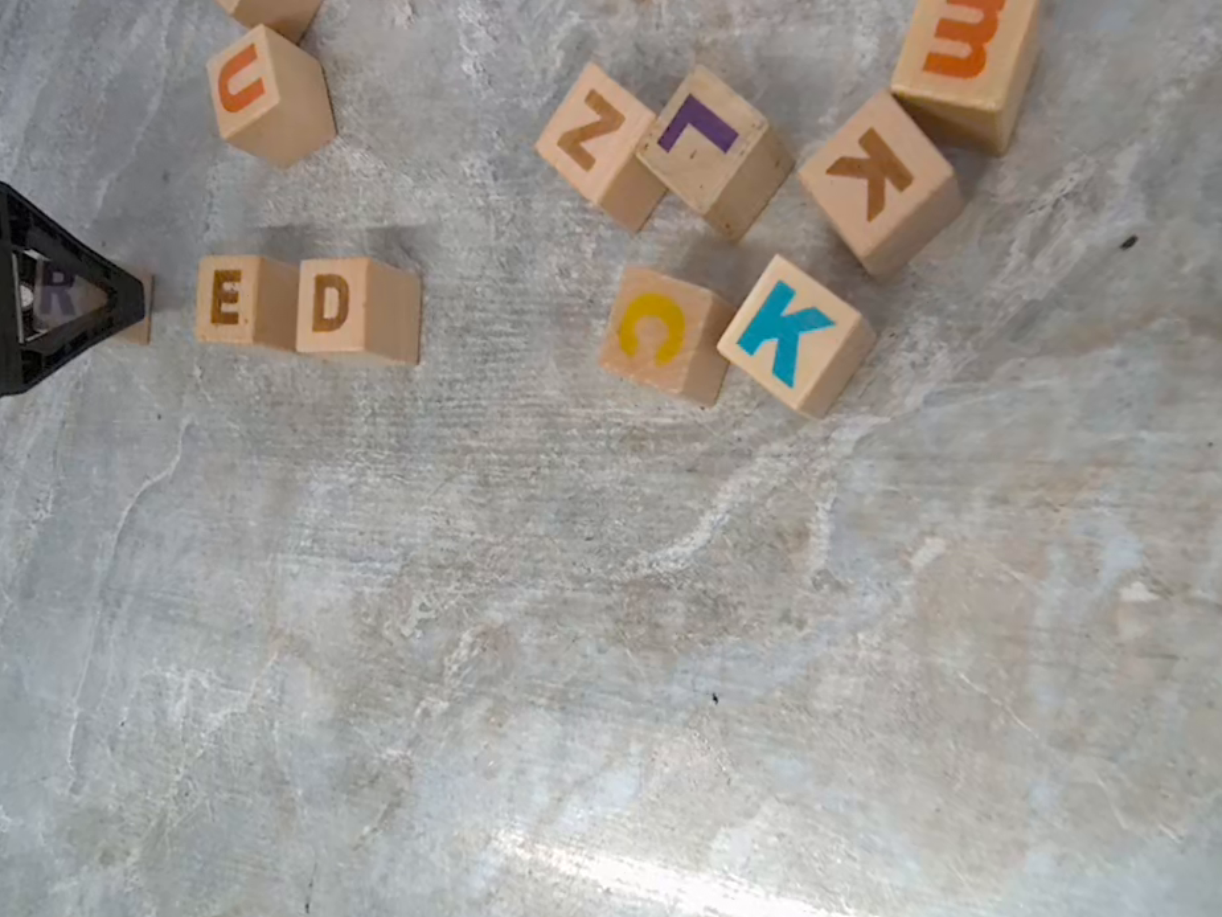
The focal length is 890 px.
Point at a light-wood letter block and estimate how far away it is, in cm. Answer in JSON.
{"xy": [717, 151], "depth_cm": 24.9}
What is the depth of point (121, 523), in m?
0.383
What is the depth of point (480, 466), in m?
0.314
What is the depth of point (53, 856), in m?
0.397
